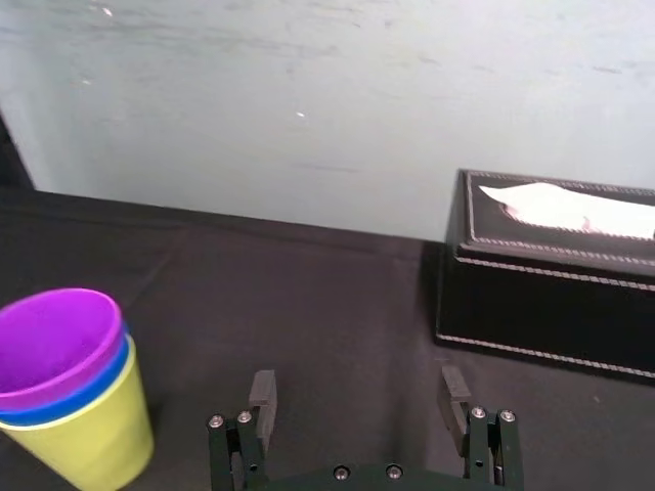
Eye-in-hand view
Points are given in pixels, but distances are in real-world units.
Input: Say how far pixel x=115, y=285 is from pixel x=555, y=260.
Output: 14.2 inches.
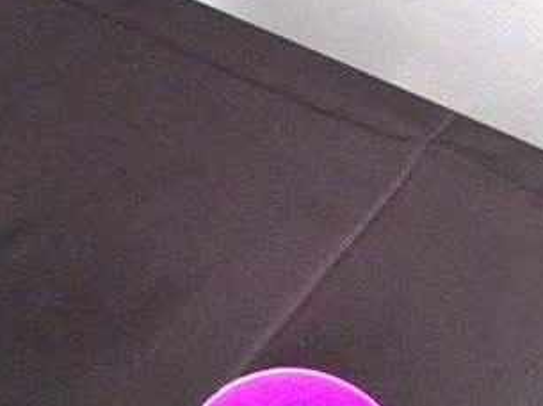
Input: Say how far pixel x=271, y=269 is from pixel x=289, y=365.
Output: 2.2 inches.
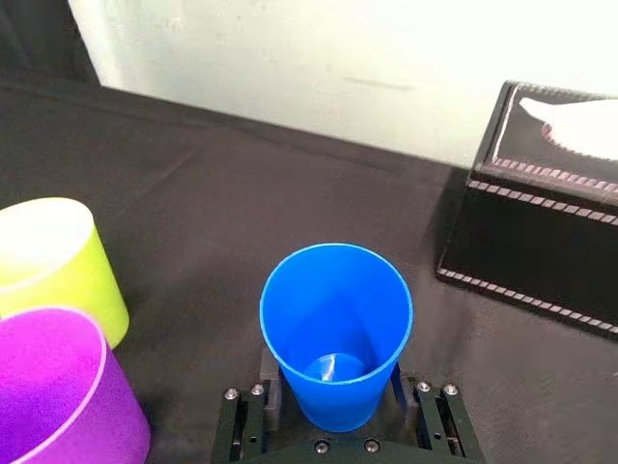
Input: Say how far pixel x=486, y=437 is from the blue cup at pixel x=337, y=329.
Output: 3.8 inches.
